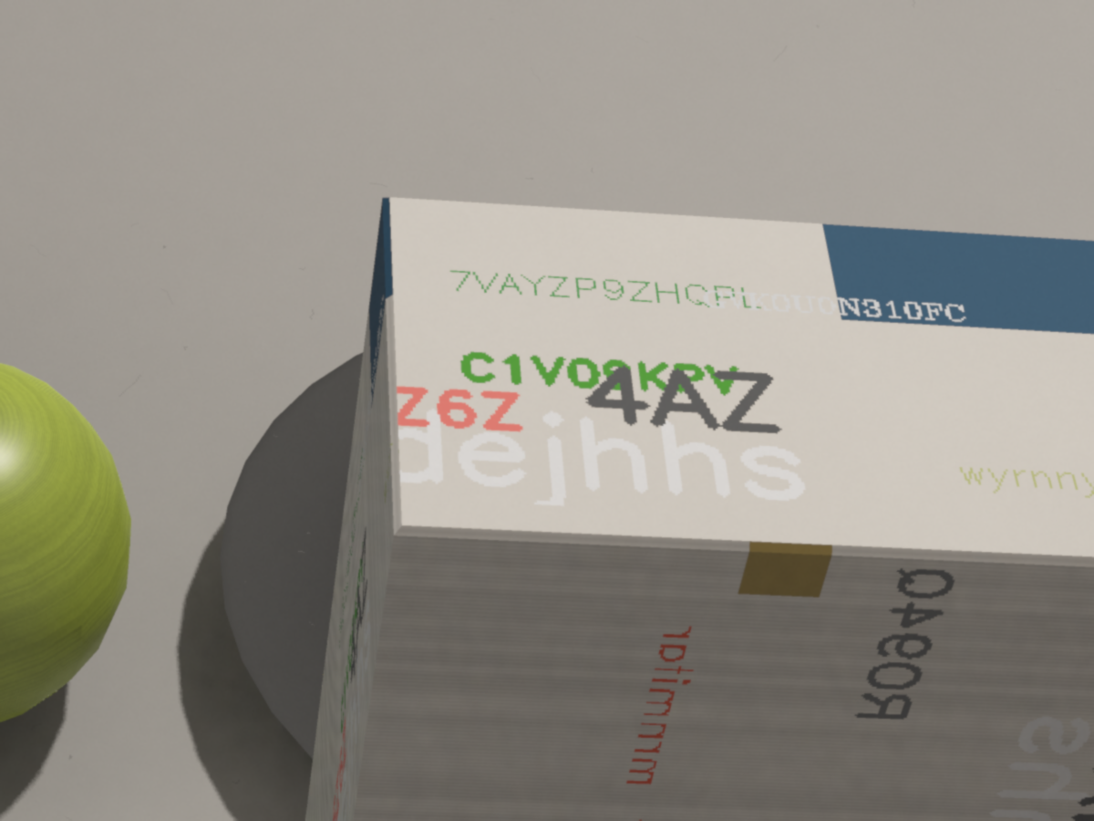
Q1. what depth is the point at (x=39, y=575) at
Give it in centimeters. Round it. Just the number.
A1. 58

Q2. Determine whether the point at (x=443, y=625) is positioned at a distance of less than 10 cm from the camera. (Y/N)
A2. N.

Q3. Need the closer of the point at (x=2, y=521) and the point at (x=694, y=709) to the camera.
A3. point at (x=694, y=709)

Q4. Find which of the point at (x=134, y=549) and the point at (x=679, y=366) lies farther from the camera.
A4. point at (x=134, y=549)

